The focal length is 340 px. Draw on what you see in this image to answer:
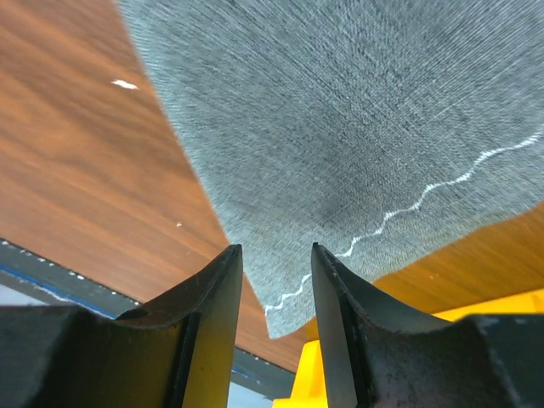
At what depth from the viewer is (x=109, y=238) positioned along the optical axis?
0.23 m

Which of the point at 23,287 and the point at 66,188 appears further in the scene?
the point at 23,287

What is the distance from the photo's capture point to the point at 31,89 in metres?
0.15

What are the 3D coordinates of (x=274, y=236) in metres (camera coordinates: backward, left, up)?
(-0.182, 0.003, -0.015)

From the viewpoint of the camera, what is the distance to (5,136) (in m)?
0.17

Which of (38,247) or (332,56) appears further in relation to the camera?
(38,247)

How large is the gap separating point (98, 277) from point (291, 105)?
0.26m

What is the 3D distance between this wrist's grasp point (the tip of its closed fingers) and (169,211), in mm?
76

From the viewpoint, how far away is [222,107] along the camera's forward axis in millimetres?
127

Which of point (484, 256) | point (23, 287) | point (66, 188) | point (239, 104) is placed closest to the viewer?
point (239, 104)

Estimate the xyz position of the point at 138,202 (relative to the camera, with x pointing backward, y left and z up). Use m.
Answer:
(-0.192, 0.081, 0.004)

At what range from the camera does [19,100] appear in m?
0.15

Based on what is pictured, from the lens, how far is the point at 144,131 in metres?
0.15

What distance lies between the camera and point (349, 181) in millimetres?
142

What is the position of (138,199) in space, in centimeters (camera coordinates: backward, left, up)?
(-18.9, 8.0, 0.6)

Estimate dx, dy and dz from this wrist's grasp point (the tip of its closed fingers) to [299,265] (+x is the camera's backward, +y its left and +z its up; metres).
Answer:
(-0.047, -0.014, -0.015)

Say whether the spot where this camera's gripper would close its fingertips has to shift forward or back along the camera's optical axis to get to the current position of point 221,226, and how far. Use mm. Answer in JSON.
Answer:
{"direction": "forward", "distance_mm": 36}

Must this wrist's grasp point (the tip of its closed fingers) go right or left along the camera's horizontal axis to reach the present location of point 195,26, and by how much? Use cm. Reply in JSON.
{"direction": "left", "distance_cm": 2.5}

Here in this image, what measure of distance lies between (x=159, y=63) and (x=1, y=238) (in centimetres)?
25.8

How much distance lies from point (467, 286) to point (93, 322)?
0.19m

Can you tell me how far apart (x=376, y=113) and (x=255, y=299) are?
0.18 m

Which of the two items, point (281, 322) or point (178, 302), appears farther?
point (281, 322)

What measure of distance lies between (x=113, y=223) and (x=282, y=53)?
0.16 m

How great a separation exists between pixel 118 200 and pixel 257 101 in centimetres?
11.7

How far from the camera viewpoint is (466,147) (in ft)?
0.39

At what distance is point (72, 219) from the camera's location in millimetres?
225

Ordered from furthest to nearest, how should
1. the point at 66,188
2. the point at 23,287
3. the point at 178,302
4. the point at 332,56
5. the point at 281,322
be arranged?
1. the point at 23,287
2. the point at 281,322
3. the point at 66,188
4. the point at 332,56
5. the point at 178,302
